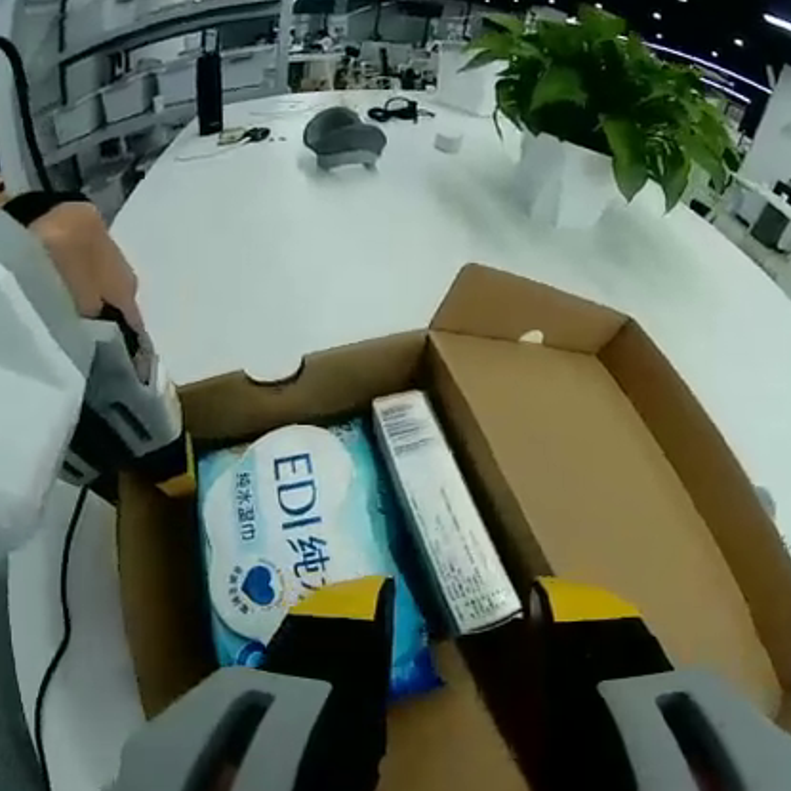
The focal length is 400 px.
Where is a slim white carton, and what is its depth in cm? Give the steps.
Location: (439, 507)
Opposite edges: (407, 525), (472, 498)
Apparent span = √((472 − 407)² + (525 − 498)²) = 70 px
Real span ≈ 2.9 cm
Depth = focal length × real span / apparent span = 400 × 2.9 / 70 = 16.6 cm
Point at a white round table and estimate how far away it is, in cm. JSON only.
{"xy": [305, 241], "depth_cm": 38.9}
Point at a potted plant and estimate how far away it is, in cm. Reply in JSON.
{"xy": [601, 98], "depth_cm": 33.4}
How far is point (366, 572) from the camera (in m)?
0.143
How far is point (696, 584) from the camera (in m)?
0.163
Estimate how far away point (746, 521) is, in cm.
18.6
